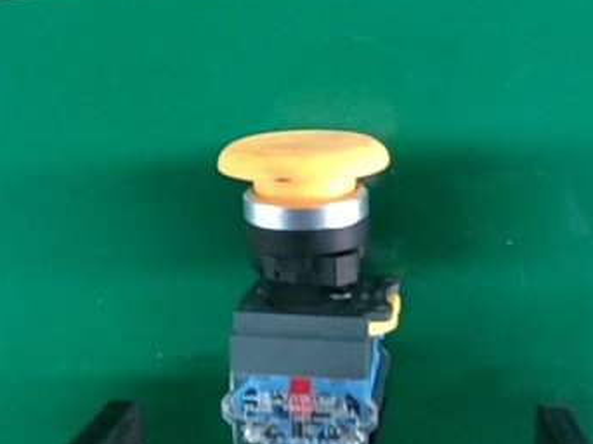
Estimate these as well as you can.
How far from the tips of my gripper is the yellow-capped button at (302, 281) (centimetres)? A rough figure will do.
about 4 centimetres
